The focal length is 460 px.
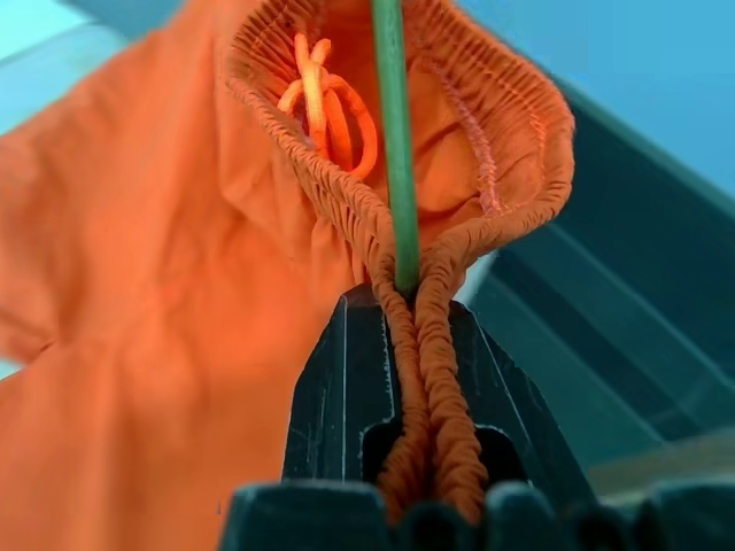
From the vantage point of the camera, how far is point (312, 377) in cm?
6.7

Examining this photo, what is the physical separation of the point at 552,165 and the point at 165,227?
15.9 centimetres

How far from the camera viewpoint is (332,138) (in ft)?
0.420

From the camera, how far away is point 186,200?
0.199 m

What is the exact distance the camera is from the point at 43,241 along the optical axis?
209 mm

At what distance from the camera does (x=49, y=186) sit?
0.218m

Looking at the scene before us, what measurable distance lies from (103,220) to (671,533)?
0.759 ft

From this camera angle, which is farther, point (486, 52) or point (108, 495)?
point (108, 495)

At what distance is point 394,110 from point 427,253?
2.4cm

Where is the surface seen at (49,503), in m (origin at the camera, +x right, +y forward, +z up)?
(-0.117, 0.168, -0.086)

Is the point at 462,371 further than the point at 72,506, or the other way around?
the point at 72,506

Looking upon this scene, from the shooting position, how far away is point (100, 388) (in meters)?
0.184

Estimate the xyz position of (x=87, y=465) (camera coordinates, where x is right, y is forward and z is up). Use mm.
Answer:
(-105, 172, -73)

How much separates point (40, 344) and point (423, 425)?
20.3 cm

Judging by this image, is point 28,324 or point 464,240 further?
point 28,324

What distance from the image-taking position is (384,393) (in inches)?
2.39

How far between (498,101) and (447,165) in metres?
0.022

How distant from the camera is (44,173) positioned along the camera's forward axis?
0.219 m

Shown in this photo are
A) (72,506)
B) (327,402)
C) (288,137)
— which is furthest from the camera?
(72,506)

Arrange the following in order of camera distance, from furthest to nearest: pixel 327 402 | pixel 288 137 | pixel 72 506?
pixel 72 506 → pixel 288 137 → pixel 327 402

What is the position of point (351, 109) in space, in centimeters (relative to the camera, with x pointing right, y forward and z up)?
(-0.3, 13.3, 4.8)

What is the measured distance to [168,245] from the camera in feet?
0.649

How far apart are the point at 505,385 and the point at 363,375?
0.066ft
